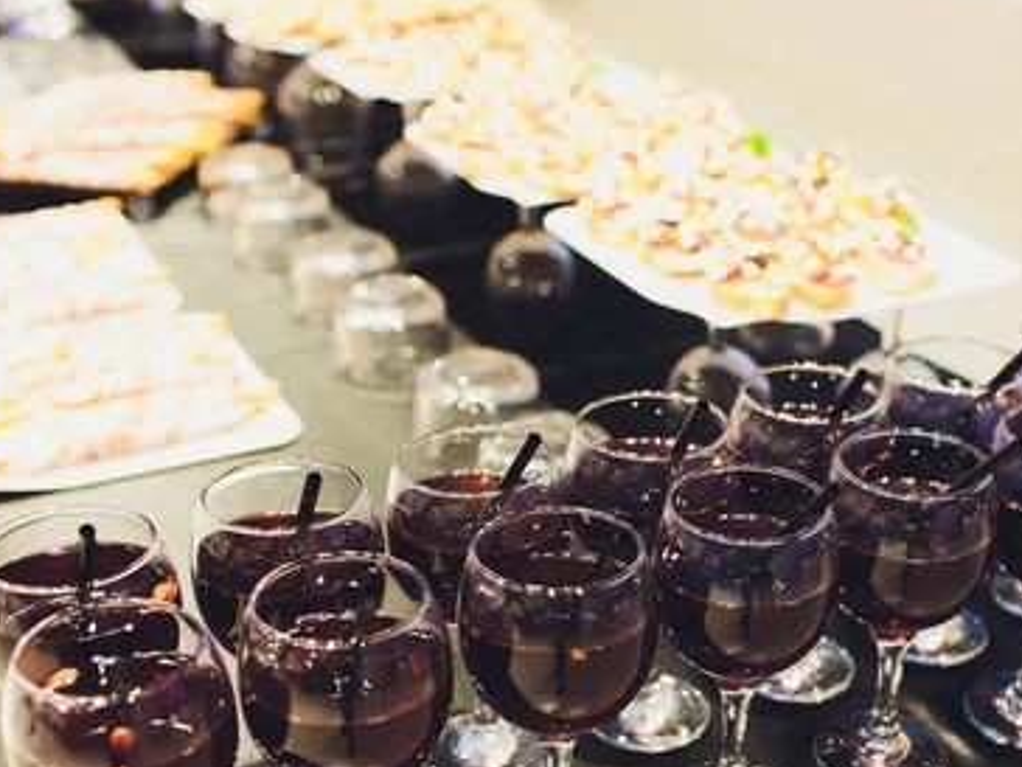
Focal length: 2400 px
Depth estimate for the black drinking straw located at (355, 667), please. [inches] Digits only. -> 31.0
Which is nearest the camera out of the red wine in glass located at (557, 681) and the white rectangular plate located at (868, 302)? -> red wine in glass
